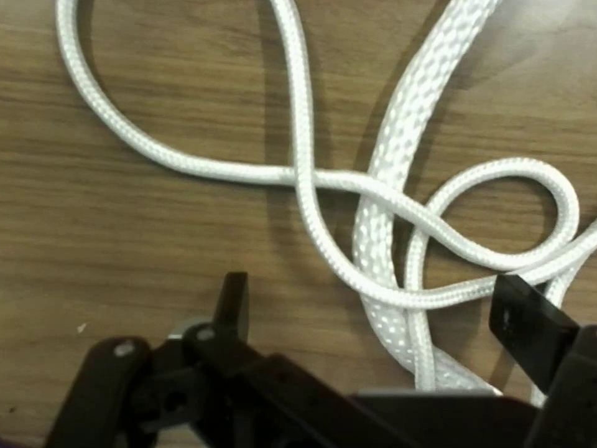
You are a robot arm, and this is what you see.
depth gap pixel (208,25) vs pixel (193,338) (mm) ... 39
true distance pixel (275,285) to pixel (60,51) (mm) ... 110
pixel (275,285) observed depth (mm) ... 172
pixel (126,303) distance from lens (mm) ... 172
